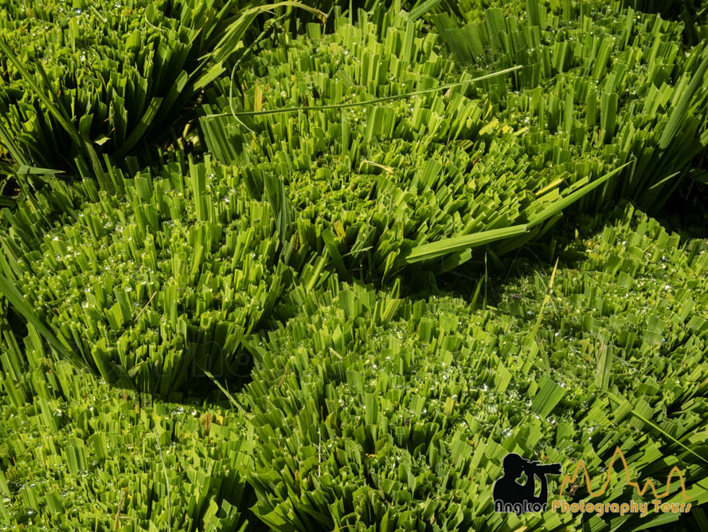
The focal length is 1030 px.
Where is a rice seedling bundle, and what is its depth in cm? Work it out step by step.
Pixel: (158, 275)
Edge pixels: (21, 289), (284, 266)
Span in pixels = √((284 − 21)² + (289 − 266)²) = 264 px
Physical span ≈ 12.0 cm
Distance = focal length × physical span ÷ span in pixels = 1030 × 12.0 ÷ 264 = 46.8 cm
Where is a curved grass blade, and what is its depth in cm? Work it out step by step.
Pixel: (362, 104)
Edge pixels: (202, 118), (520, 68)
Span in pixels = √((520 − 202)² + (118 − 68)²) = 322 px
Physical span ≈ 14.3 cm
Distance = focal length × physical span ÷ span in pixels = 1030 × 14.3 ÷ 322 = 45.7 cm
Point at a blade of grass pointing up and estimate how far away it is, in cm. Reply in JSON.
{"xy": [51, 106], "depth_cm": 47.6}
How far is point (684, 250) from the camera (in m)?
0.503
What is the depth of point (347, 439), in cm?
41.9
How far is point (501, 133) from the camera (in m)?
0.509
